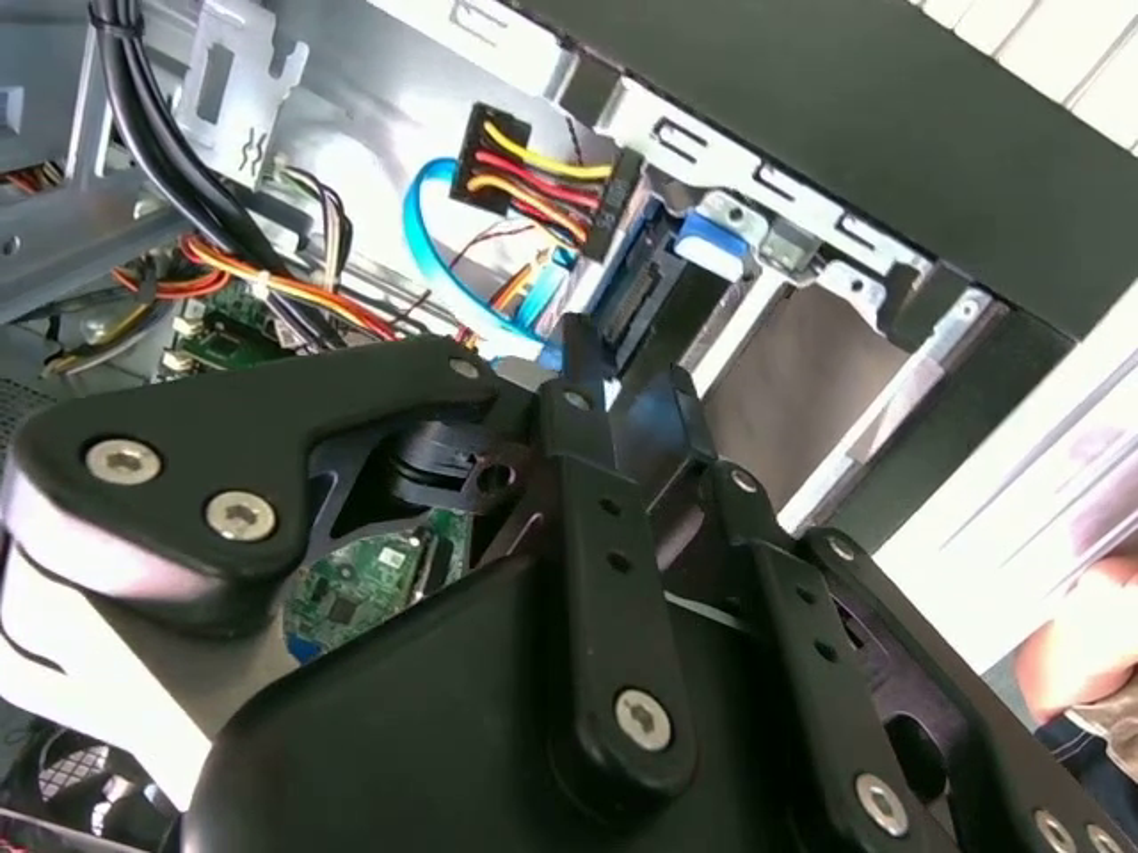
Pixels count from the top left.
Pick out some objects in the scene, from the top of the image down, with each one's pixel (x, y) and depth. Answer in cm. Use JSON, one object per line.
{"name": "metal bracket", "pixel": [228, 107], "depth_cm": 25.0}
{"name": "metal bracket", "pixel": [93, 119], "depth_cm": 20.6}
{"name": "black cable bundle", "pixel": [146, 127], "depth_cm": 19.3}
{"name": "metal bracket", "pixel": [667, 137], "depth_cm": 14.8}
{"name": "metal bracket", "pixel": [719, 207], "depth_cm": 16.5}
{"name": "metal bracket", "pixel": [56, 242], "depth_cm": 21.9}
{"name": "orange wire", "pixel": [196, 249], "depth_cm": 24.2}
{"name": "orange wire", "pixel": [210, 283], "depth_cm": 30.0}
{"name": "metal bracket", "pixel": [865, 294], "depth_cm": 17.2}
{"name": "green circuit board", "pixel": [235, 301], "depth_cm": 33.3}
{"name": "blue flat cable", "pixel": [472, 311], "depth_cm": 17.3}
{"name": "metal bracket", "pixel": [927, 366], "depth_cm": 17.1}
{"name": "green circuit board", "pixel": [368, 581], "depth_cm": 41.4}

